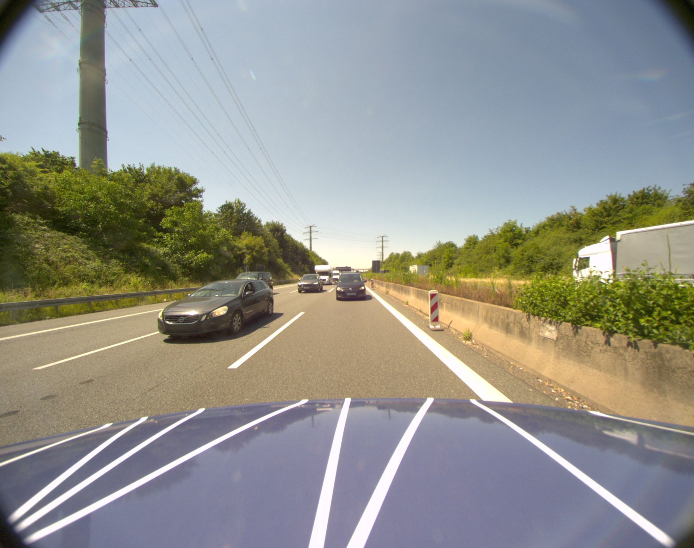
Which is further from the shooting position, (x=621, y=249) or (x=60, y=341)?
(x=621, y=249)

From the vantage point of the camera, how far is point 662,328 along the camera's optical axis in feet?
7.57

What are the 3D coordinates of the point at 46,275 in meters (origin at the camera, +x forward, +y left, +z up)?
(13.32, 16.47, 0.05)

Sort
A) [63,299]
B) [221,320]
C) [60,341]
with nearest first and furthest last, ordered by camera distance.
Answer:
[221,320] < [60,341] < [63,299]

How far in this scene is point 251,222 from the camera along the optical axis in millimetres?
50409

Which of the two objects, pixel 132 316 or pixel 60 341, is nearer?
pixel 60 341

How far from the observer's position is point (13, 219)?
15.3 meters

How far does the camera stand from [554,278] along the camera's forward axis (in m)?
29.5

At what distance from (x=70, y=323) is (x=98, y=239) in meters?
14.4

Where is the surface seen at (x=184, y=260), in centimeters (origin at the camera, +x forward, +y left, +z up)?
(2581, 1740, 176)

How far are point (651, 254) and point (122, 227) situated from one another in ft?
114

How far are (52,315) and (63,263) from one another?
6.81 m

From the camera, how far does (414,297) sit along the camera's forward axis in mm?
10670

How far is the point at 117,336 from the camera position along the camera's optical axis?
7.22m

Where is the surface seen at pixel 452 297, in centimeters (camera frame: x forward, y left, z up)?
(715, -307, -62)

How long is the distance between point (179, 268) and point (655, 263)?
35.3 m

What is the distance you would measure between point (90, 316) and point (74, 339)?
589 centimetres

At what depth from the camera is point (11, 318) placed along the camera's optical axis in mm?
9363

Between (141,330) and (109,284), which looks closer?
(141,330)

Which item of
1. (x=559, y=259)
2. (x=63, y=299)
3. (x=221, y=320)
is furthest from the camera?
(x=559, y=259)

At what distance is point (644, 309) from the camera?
2.53 metres

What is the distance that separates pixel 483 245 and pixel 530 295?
175ft

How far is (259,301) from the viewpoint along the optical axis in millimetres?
8209
